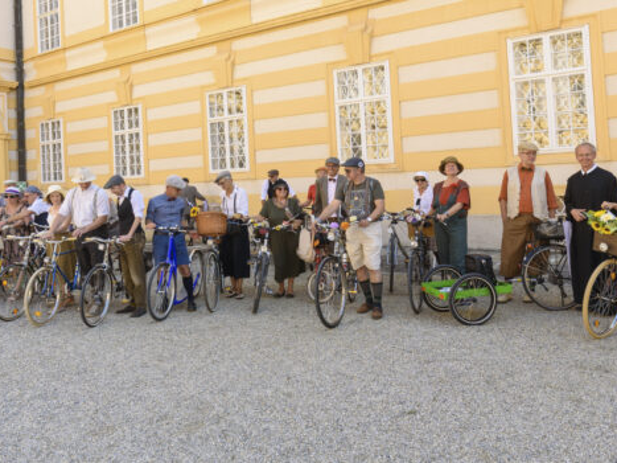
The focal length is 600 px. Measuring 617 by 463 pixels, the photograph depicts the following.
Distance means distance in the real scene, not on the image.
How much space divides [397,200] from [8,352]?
7.73m

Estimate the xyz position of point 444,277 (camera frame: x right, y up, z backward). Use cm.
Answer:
(148, -49, -654)

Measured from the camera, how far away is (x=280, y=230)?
804cm

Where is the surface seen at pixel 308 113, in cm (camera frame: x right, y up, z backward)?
(0, 248, -1259)

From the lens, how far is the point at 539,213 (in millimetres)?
6623

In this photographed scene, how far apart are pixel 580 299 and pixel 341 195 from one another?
9.11ft

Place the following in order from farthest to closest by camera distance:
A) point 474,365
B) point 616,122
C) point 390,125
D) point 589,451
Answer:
point 390,125 → point 616,122 → point 474,365 → point 589,451

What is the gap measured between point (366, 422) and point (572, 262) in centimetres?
387

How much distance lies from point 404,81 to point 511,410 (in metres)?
8.69

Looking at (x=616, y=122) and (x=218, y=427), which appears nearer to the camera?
(x=218, y=427)

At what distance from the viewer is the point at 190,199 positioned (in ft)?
37.1

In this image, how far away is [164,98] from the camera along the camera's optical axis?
1485 cm

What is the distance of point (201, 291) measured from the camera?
312 inches

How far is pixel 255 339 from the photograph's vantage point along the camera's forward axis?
569 cm

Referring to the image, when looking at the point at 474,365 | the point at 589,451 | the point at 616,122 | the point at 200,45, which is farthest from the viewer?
the point at 200,45

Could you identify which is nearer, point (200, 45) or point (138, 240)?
point (138, 240)

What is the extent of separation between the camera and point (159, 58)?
1485 cm

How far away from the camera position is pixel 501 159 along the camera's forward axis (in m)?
10.5

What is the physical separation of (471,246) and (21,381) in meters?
8.15

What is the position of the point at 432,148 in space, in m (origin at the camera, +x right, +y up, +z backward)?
(2.30, 1.53, -11.17)

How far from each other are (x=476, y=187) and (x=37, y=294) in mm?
7453

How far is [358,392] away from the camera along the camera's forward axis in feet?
13.4
